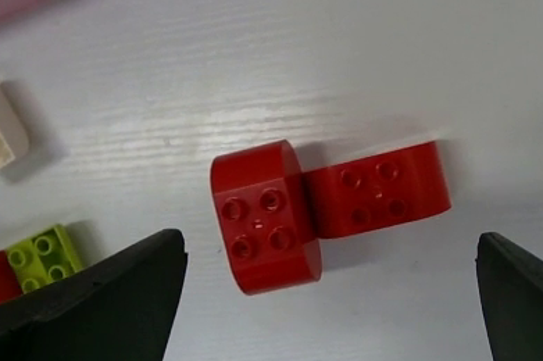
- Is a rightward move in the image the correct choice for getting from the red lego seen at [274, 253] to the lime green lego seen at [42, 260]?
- No
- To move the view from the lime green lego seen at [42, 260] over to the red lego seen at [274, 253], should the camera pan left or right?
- Right
